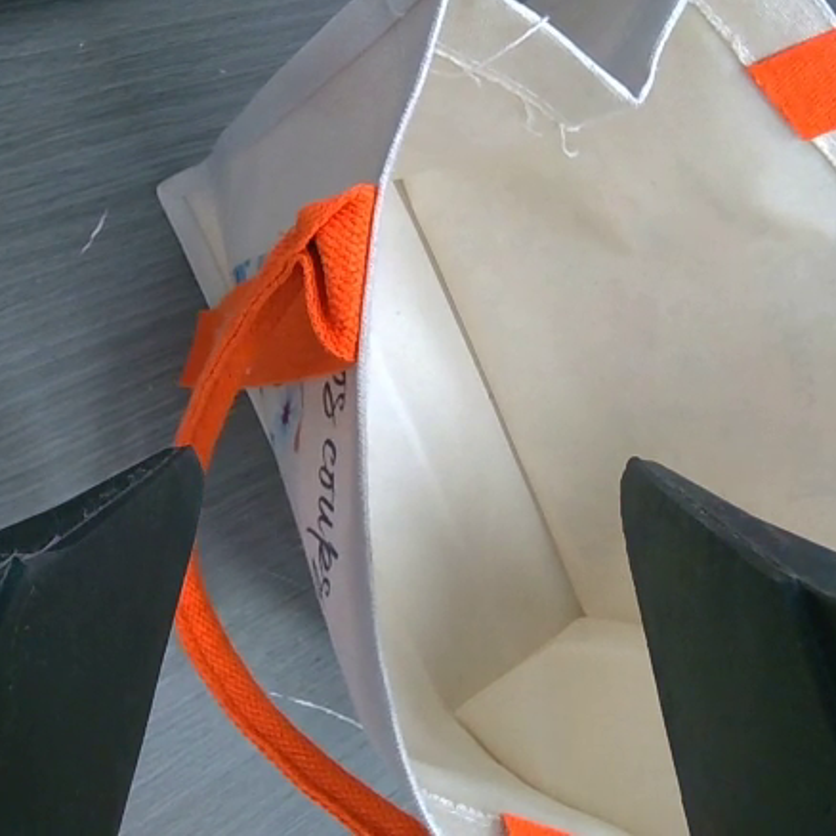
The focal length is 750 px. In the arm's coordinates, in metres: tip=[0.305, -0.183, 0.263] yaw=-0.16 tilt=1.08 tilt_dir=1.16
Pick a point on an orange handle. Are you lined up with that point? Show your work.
Orange handle: pixel (239, 348)
Spot straight below the gripper: (202, 476)
Error right in the image ≈ -0.026 m, after correcting for the viewing angle (in raw pixels, the point is right of the landing spot)
Error up in the image ≈ 0.029 m
Image right, in the arm's axes = (cos(yaw), sin(yaw)) = (cos(-0.16), sin(-0.16)) = (0.987, -0.159)
Image up, in the arm's axes = (-sin(yaw), cos(yaw)) = (0.159, 0.987)
Move = error right × image right + error up × image up = -0.026 × (0.987, -0.159) + 0.029 × (0.159, 0.987) = (-0.021, 0.033) m
Goal = tip + move = (0.305, -0.183) + (-0.021, 0.033) = (0.284, -0.150) m
Distance to move = √((-0.021)² + 0.033²) = 0.039 m
Lined up (within 0.02 m)? 0.039 ≥ 0.02, so no
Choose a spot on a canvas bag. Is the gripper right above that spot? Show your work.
Canvas bag: pixel (510, 249)
Spot straight below the gripper: (202, 476)
Error right in the image ≈ 0.141 m
Error up in the image ≈ 0.120 m
Image right, in the arm's axes = (cos(yaw), sin(yaw)) = (cos(-0.16), sin(-0.16)) = (0.987, -0.159)
Image up, in the arm's axes = (-sin(yaw), cos(yaw)) = (0.159, 0.987)
Move = error right × image right + error up × image up = 0.141 × (0.987, -0.159) + 0.120 × (0.159, 0.987) = (0.158, 0.096) m
Goal = tip + move = (0.305, -0.183) + (0.158, 0.096) = (0.463, -0.087) m
Distance to move = √(0.158² + 0.096²) = 0.185 m
Lined up (within 0.02 m)? 0.185 ≥ 0.02, so no
